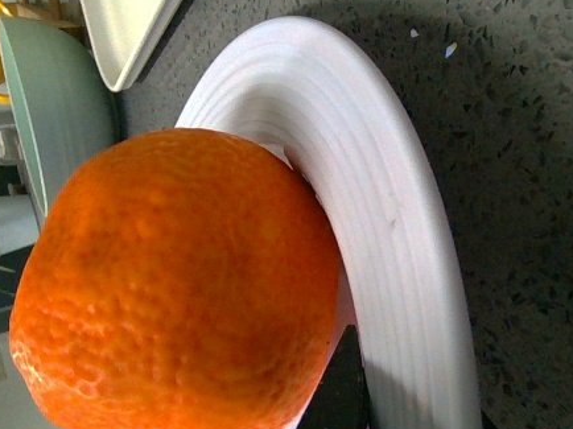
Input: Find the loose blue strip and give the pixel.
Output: No loose blue strip visible.
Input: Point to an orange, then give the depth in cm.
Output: (177, 288), 9.0 cm
